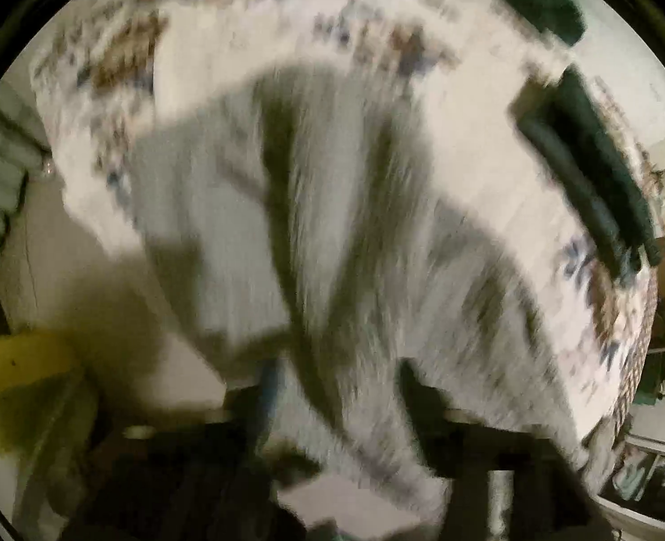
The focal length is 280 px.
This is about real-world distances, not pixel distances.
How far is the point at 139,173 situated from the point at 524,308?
0.443 meters

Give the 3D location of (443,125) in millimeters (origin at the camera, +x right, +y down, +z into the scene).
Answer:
(124, -167, 261)

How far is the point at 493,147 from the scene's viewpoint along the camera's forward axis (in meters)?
0.269

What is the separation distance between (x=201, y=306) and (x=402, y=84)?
1.012 ft

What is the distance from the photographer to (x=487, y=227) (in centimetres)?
25.8

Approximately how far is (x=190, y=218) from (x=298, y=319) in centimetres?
13.4

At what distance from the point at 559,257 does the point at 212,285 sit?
40.9 centimetres

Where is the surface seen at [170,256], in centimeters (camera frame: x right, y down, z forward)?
(-14.7, -1.5, 21.9)

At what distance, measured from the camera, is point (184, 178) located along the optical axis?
22.1 centimetres

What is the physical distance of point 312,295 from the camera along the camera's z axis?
21.4 cm

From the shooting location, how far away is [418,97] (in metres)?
0.259

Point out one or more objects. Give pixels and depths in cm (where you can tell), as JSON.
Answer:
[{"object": "bed", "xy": [498, 166], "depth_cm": 26.7}, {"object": "pants", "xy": [334, 237]}, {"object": "yellow box", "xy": [25, 359]}]

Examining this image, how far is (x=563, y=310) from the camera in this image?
0.881 ft

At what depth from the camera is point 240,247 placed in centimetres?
22.3

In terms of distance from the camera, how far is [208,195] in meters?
0.223
